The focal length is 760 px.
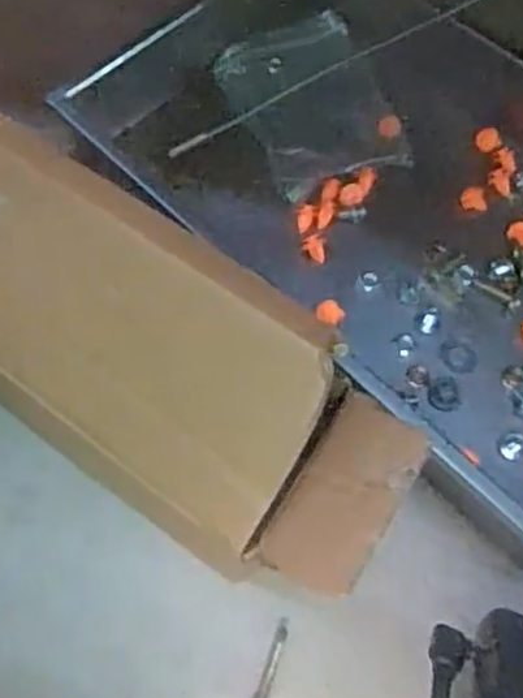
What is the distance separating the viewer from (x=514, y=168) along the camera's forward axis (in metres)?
0.543

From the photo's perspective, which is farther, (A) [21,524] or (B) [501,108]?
(B) [501,108]

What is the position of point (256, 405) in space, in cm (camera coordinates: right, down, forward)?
(-0.2, 2.4, 36.8)

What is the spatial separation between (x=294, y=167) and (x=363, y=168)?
0.049 m

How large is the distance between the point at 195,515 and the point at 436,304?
0.725 feet

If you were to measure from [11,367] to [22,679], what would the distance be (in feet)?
0.530

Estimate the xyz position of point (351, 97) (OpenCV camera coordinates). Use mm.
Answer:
(68, -190, 548)

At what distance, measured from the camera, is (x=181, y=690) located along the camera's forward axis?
1.378 feet

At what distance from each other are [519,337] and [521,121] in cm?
16.5

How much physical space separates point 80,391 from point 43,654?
14.4 centimetres

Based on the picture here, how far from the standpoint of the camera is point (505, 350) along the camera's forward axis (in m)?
0.497

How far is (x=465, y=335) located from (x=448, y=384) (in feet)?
0.120

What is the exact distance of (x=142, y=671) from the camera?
42.6cm

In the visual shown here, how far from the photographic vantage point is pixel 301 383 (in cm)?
35.8

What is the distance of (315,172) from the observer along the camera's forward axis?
53.6 cm

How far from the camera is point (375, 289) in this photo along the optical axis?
1.682ft

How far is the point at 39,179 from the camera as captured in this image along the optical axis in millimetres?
389

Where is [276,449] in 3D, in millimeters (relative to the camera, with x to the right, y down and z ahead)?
(7, 43, 366)

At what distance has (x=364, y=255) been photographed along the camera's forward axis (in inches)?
20.57

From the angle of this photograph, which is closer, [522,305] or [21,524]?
[21,524]
